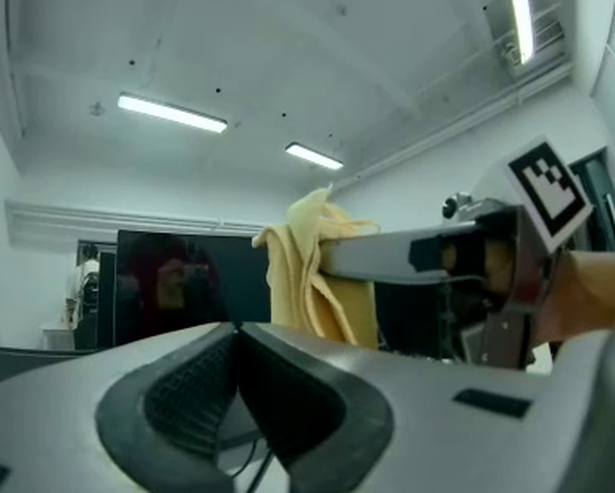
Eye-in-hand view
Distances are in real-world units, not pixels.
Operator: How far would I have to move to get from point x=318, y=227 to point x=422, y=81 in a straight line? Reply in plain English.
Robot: Straight-line distance, point x=318, y=227 to point x=422, y=81: 411.4 centimetres.
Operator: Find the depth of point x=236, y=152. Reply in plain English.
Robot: The range from the camera to point x=236, y=152 is 371.4 centimetres.
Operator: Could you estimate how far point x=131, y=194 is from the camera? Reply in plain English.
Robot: Point x=131, y=194 has a depth from the camera of 274.9 centimetres.
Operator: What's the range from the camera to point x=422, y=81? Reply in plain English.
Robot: In this image, the depth of point x=422, y=81 is roughly 309.6 centimetres.
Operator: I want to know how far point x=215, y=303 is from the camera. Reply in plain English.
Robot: Looking through the camera, point x=215, y=303 is about 39.3 centimetres away.
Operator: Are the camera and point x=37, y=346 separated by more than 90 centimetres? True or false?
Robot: True
